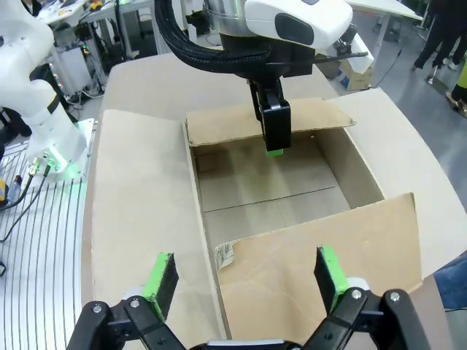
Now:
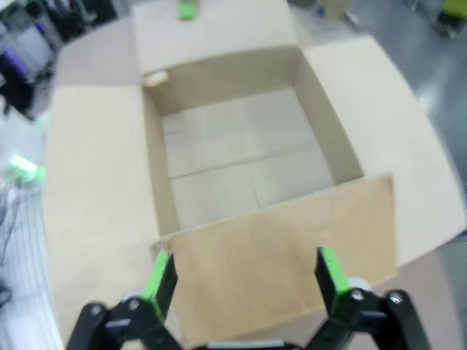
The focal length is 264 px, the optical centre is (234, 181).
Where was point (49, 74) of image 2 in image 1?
[85, 98]
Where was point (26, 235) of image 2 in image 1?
[38, 221]
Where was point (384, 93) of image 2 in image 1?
[391, 128]
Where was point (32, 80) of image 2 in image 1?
[67, 98]
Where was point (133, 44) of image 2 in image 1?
[180, 73]
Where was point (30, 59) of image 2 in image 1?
[69, 79]
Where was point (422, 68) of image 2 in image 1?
[434, 141]
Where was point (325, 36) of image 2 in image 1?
hidden
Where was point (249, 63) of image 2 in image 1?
hidden
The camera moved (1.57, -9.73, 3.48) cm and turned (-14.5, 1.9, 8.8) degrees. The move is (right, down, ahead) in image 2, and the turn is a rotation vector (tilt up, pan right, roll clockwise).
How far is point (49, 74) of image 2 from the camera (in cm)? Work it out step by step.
In image 1: (85, 98)
Lens distortion: too large to triangulate
Depth: about 166.0 cm
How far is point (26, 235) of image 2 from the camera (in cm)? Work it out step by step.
In image 1: (38, 221)
Lens distortion: too large to triangulate
Depth: about 52.9 cm
